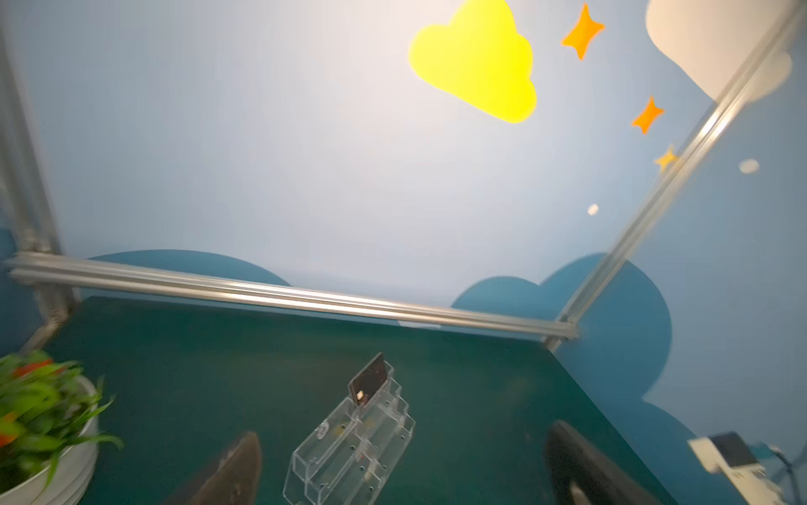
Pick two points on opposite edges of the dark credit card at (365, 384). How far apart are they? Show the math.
Actual span: about 7.3 cm
Endpoints: (351, 398), (385, 365)
Span in the image = sqrt((385 - 351)^2 + (398 - 365)^2) = 47 px
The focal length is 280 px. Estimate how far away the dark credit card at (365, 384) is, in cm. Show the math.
Distance = focal length * actual span / span in the image = 280 * 7.3 / 47 = 43.5 cm
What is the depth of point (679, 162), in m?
0.645
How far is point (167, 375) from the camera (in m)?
0.410
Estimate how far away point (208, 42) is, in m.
0.371
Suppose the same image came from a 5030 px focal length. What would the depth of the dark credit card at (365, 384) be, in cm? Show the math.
Distance = focal length * actual span / span in the image = 5030 * 7.3 / 47 = 781.3 cm
